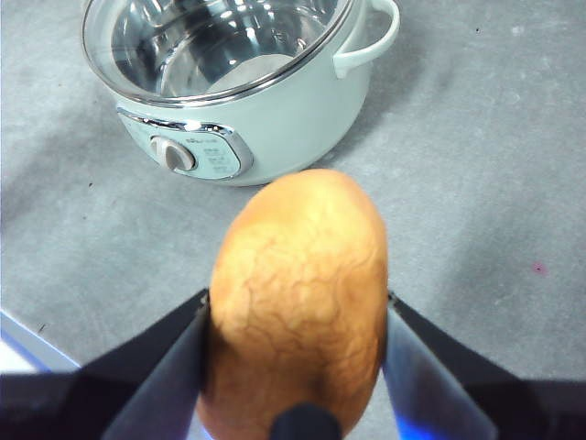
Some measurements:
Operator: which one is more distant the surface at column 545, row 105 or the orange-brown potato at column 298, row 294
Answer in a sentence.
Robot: The surface at column 545, row 105 is farther.
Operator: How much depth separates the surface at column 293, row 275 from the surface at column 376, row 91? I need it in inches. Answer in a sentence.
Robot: It's 13.9 inches deeper.
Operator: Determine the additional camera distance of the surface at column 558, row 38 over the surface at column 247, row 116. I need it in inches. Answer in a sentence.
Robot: I'd say 4.6 inches.
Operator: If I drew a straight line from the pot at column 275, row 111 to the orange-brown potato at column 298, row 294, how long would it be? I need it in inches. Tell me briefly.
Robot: About 9.7 inches apart.
